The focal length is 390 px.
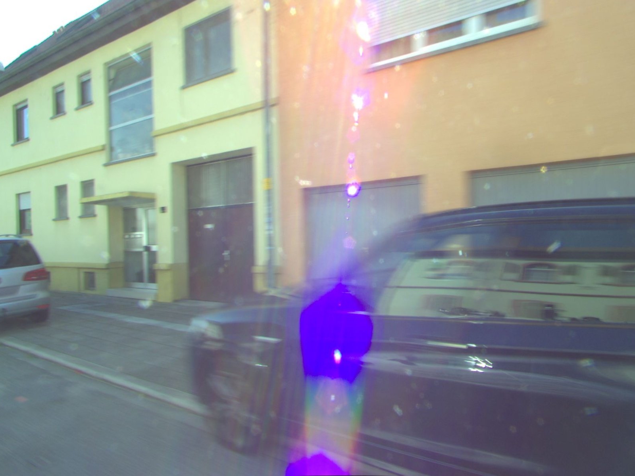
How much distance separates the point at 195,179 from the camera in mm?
10242

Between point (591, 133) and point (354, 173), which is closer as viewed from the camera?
point (591, 133)

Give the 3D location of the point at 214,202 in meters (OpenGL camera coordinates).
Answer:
(-2.41, 0.79, -9.36)

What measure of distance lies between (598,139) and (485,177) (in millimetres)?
1459

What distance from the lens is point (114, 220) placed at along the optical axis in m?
11.2

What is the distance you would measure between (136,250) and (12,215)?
674 centimetres

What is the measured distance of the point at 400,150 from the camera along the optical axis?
246 inches

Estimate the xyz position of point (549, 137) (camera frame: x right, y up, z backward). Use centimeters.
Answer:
(310, 130, -506)

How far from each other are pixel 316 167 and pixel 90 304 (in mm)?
6653

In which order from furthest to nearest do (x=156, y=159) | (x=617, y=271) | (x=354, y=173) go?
1. (x=156, y=159)
2. (x=354, y=173)
3. (x=617, y=271)

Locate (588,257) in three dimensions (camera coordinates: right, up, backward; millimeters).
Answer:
(1237, -85, -1704)

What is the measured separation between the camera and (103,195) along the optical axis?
9.86 metres

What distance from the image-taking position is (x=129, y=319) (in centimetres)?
765

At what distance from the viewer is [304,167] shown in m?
7.28

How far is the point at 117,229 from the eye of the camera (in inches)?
444

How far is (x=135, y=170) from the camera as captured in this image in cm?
1033

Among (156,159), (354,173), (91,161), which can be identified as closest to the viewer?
(354,173)

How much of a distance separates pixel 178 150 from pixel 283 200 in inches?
133

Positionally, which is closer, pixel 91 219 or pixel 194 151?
pixel 194 151

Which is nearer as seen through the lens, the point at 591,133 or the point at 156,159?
the point at 591,133

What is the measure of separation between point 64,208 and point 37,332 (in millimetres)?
7025

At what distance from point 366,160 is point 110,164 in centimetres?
776

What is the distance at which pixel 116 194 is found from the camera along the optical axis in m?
9.51
